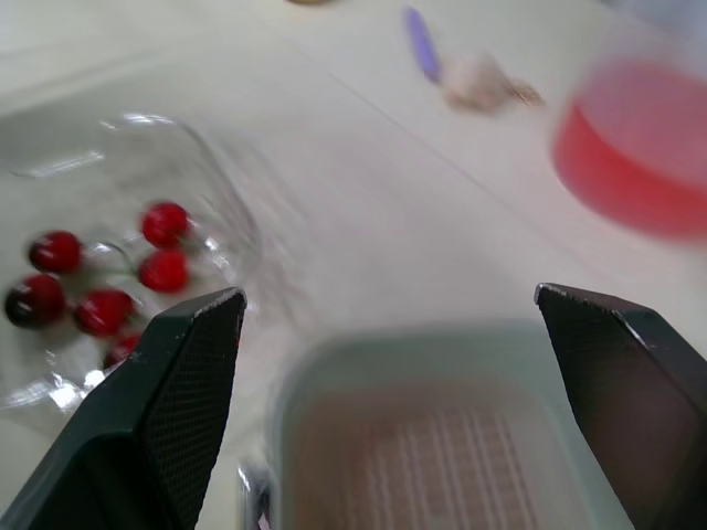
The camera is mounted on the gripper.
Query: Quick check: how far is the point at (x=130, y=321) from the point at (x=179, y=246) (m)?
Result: About 0.062 meters.
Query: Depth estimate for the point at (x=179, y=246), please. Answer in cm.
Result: The camera is 29.3 centimeters from the point at (x=179, y=246).
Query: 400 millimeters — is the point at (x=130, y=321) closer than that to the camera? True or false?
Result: true
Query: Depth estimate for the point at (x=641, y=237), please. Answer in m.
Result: 0.318 meters or so.
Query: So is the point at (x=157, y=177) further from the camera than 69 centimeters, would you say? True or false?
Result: false
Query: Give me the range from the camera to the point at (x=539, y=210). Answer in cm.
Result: Roughly 33.2 centimeters from the viewpoint.
